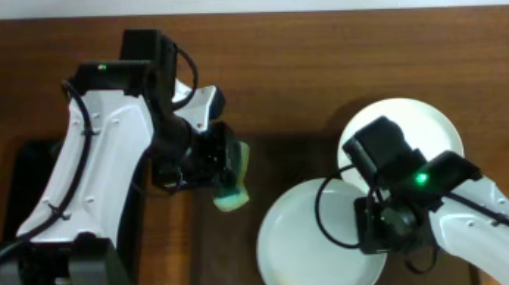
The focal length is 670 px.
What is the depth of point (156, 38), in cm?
72.4
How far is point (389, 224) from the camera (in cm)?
74.0
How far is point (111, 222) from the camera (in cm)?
54.2
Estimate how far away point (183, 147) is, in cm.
74.8
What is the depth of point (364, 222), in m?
0.782
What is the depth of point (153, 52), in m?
0.711
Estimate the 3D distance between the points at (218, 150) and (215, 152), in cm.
0.4
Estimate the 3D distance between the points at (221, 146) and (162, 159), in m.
0.070
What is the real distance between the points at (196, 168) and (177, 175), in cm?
2.9
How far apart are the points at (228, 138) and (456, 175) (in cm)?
31.6
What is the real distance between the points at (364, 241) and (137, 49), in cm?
32.4
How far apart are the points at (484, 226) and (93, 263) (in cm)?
30.5
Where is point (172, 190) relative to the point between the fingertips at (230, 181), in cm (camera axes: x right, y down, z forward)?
-5.6, 1.4, -7.2
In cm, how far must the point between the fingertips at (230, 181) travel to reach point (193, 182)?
9.3
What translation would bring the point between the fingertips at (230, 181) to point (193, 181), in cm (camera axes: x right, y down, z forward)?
-2.7, 0.4, -8.9
